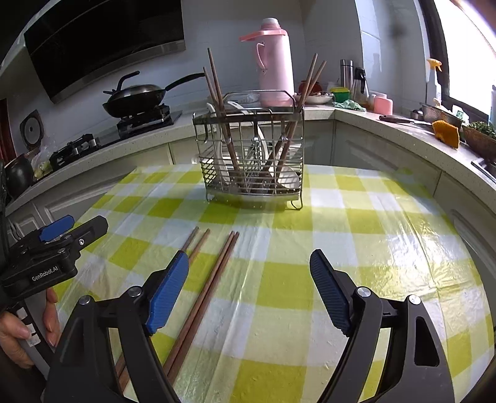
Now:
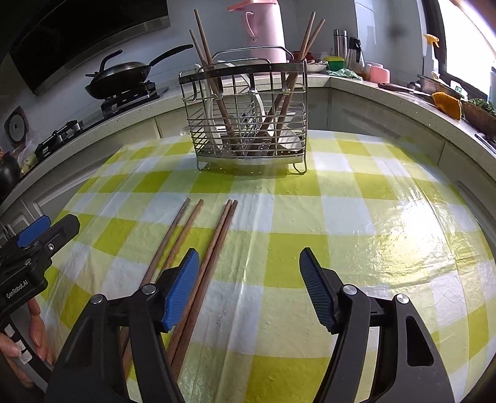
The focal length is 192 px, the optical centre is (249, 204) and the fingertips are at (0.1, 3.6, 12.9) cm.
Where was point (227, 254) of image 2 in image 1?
[227, 277]
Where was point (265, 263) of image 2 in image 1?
[258, 286]
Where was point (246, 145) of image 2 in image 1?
[249, 184]
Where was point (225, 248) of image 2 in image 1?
[226, 272]
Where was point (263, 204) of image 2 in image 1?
[261, 236]
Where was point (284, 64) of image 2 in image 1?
[283, 113]
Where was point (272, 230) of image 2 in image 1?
[266, 259]
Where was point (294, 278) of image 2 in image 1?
[281, 300]
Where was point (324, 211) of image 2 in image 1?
[314, 245]
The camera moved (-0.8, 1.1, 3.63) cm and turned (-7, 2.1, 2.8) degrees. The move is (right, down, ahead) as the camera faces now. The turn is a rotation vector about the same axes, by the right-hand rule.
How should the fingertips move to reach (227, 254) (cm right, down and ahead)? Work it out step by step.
Match in image 1: (227, 277)
Lens distortion: small
Corrected for the turn = (227, 277) rotated by (7, -2.1, -2.8) degrees = (224, 253)
Parallax in x = 224 - 227 = -3 px, too small to triangulate
Depth ≈ 17.4 cm
Right of the camera = (x - centre x) * depth / focal length = (227 - 249) * 17.4 / 192 = -2.0 cm
Down from the camera = (y - centre y) * depth / focal length = (254 - 204) * 17.4 / 192 = 4.5 cm
Offset = (right, down, depth) - fingertips = (-2.0, 4.5, 17.4) - (0.1, 3.6, 12.9) = (-2.1, 0.9, 4.5) cm
Would the fingertips close on that exact spot? no
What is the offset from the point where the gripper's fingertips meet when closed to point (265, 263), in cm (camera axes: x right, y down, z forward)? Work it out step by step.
Match in image 1: (258, 286)
Lens distortion: small
Corrected for the turn = (258, 286) rotated by (7, -2.1, -2.8) degrees = (254, 259)
Parallax in x = 254 - 265 = -11 px
Pixels from centre = 254 - 249 = 5 px
Depth = (focal length * move right - pixels from centre * move ahead) / parallax = (192 * (-0.8) - 5 * 3.63) / (-11) = (-153.6 - 18.15) / (-11) = -171.75 / (-11) = 15.6 cm
Right of the camera = (x - centre x) * depth / focal length = (265 - 249) * 15.6 / 192 = 1.3 cm
Down from the camera = (y - centre y) * depth / focal length = (263 - 204) * 15.6 / 192 = 4.8 cm
Offset = (right, down, depth) - fingertips = (1.3, 4.8, 15.6) - (0.1, 3.6, 12.9) = (1.2, 1.2, 2.7) cm
Would the fingertips close on that exact spot? no
